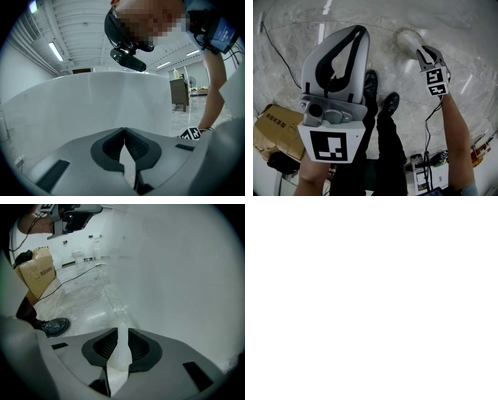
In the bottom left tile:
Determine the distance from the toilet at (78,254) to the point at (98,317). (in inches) About 108.7 inches.
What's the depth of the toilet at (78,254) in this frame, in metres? About 1.518 metres from the camera.
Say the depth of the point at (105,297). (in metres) Around 0.404 metres.
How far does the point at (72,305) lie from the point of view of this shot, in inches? 12.4 inches or so.
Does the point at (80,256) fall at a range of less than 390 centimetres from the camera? Yes.
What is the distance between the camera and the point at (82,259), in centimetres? It's 181.2 centimetres away.
